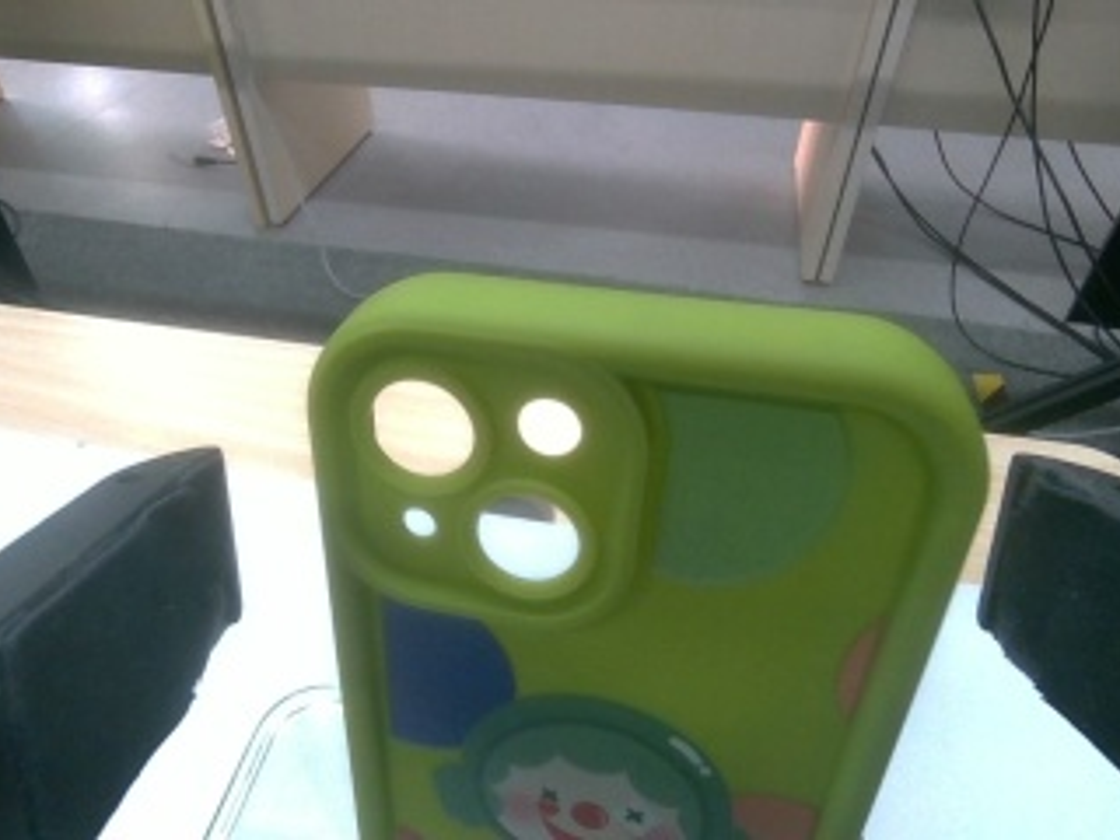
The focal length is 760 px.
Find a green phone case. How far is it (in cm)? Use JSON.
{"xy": [642, 579], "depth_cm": 9.5}
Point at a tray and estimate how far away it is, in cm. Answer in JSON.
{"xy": [274, 764], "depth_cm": 20.0}
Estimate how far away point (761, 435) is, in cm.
8.4
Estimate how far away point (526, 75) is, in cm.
138.7
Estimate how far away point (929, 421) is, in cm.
8.0
